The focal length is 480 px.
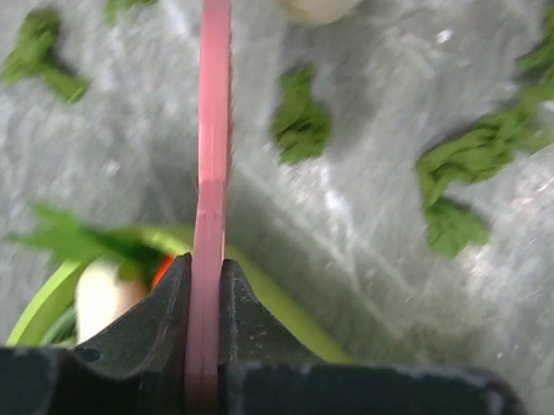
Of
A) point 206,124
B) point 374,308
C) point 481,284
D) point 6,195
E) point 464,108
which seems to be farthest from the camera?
point 6,195

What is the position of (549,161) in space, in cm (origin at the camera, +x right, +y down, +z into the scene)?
(15.5, -2.7, 28.7)

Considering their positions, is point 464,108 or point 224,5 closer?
point 224,5

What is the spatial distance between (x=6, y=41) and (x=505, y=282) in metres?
0.42

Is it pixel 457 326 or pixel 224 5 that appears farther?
pixel 457 326

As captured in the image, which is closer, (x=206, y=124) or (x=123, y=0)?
(x=206, y=124)

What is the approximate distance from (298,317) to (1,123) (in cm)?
30.8

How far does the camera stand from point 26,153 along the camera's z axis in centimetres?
40.4

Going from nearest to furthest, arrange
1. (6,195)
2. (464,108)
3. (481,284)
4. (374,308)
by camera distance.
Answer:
(464,108)
(481,284)
(374,308)
(6,195)

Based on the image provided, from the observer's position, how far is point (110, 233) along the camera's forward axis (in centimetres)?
29.0

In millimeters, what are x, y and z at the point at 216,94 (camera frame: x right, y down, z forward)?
(-20, -37, 154)

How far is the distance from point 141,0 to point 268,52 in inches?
3.95

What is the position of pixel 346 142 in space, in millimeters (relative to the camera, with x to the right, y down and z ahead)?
(45, -42, 318)

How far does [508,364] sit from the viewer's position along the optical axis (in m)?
0.33

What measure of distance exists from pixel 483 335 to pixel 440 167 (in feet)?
0.40

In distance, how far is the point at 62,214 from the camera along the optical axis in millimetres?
253

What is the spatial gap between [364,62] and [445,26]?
1.89 inches

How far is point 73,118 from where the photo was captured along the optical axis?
0.38 metres

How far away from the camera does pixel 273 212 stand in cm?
34.9

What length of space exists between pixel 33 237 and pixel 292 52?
20.2 centimetres

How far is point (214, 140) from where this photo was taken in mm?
153

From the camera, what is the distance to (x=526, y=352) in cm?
32.5

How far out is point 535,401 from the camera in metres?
0.33
